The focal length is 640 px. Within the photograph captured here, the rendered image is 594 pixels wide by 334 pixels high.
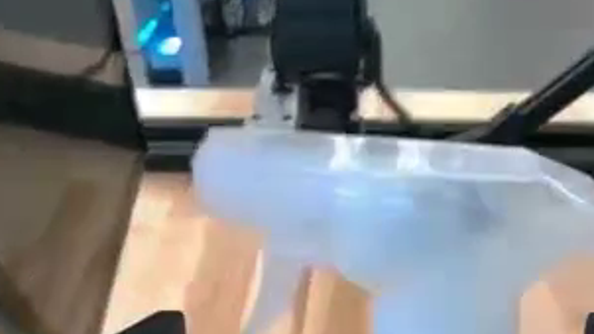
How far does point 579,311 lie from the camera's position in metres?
0.434

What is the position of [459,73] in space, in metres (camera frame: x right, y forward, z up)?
(0.674, 2.667, 0.382)

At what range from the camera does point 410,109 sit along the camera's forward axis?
70.2 cm

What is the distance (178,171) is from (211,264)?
0.149m

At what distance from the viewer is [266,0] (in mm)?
3200

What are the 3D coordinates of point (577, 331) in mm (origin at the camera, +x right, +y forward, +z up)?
(191, 417, -112)

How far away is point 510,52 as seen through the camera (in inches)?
111.58

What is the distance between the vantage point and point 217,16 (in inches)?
113.32

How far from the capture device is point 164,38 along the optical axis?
9.059ft

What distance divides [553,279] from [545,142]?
0.183 meters

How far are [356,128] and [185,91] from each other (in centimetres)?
27.3

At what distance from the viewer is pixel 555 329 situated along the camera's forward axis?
0.421m

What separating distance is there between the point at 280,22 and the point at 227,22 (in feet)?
8.331

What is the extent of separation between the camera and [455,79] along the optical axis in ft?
8.582

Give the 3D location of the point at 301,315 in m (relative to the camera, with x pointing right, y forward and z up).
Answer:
(0.004, 0.446, -0.106)

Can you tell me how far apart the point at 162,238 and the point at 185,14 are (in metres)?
1.898

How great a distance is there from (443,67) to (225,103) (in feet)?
7.005

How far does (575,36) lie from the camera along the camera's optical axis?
2947mm
